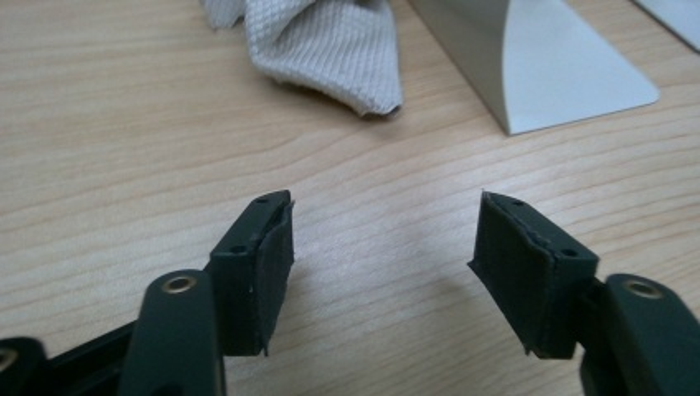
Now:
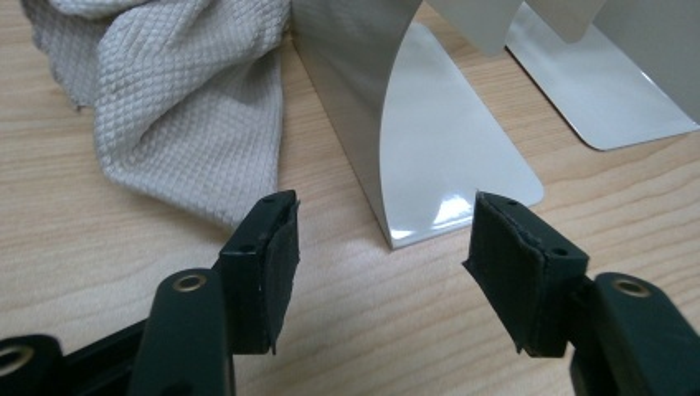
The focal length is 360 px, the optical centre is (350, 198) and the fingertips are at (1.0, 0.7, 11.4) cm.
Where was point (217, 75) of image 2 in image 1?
out of view
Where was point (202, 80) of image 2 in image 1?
out of view
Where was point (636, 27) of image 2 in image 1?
out of view
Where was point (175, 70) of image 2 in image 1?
out of view
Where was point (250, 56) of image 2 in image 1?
out of view
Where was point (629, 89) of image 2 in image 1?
out of view
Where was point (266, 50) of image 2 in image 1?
out of view
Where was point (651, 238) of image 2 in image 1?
out of view
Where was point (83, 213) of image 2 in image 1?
[230, 103]
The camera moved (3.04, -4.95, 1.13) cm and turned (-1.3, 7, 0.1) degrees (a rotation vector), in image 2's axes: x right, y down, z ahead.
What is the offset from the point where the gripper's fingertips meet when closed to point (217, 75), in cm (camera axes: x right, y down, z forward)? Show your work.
Same point in image 1: out of view, so can't triangulate
Depth by eye ~ 14.9 cm
Right of the camera = (x - centre x) * depth / focal length = (217 - 350) * 14.9 / 360 = -5.5 cm
Down from the camera = (y - centre y) * depth / focal length = (75 - 198) * 14.9 / 360 = -5.1 cm
Offset = (right, down, depth) - fingertips = (-5.5, -5.1, 14.9) - (1.0, 0.7, 11.4) = (-6.5, -5.8, 3.5) cm
Between the fingers? no
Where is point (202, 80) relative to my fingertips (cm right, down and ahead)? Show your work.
Same point in image 1: out of view, so can't triangulate
Depth by eye ~ 13.8 cm
Right of the camera = (x - centre x) * depth / focal length = (202 - 350) * 13.8 / 360 = -5.7 cm
Down from the camera = (y - centre y) * depth / focal length = (80 - 198) * 13.8 / 360 = -4.5 cm
Offset = (right, down, depth) - fingertips = (-5.7, -4.5, 13.8) - (1.0, 0.7, 11.4) = (-6.7, -5.2, 2.4) cm
Between the fingers? no
